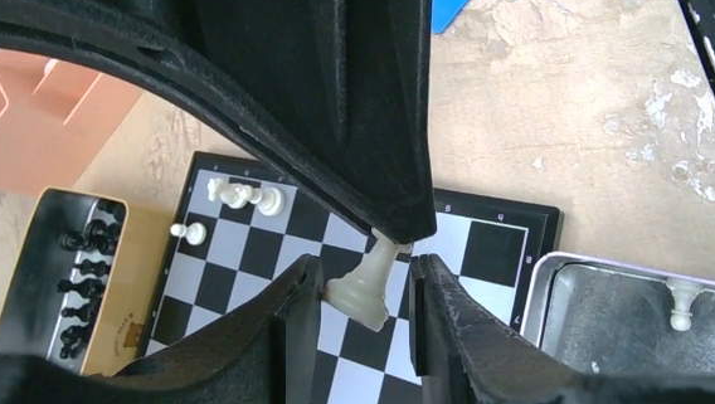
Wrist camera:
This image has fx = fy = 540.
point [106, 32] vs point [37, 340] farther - Point [37, 340].
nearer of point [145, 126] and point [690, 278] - Point [690, 278].
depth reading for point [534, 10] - 12.9 inches.
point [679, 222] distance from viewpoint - 10.3 inches.
